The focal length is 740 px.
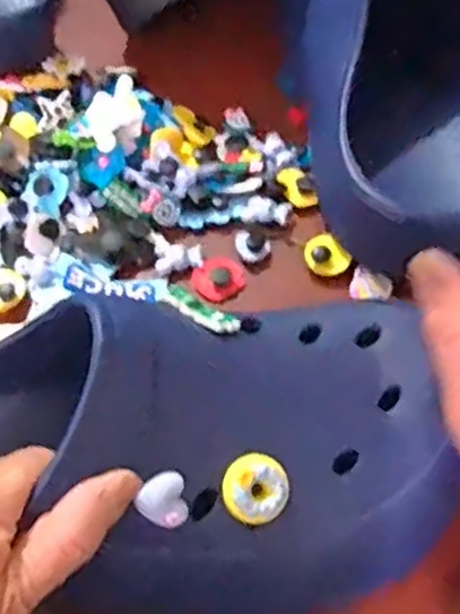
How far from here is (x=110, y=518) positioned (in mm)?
237

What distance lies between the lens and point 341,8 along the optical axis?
1.381 feet

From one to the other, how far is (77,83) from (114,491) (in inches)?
13.07

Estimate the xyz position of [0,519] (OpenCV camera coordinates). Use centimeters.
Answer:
(-7.1, 6.6, 22.5)

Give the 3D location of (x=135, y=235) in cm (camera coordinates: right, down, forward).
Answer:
(-5.1, -3.7, 40.4)

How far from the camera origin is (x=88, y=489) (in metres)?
0.233

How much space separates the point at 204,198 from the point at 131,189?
0.133ft

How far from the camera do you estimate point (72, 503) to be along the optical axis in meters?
0.232

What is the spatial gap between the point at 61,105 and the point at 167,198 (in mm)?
92

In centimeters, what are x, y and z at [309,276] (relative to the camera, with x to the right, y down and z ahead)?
(4.2, -1.5, 40.2)

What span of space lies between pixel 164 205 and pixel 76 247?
5.3 centimetres

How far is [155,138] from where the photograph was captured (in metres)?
0.418

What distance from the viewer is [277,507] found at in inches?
10.28

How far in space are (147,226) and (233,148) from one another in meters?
0.075

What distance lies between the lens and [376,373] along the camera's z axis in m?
0.295

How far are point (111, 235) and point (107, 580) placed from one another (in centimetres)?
18.1

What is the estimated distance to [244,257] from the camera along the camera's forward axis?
400 millimetres

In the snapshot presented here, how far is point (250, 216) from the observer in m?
0.411
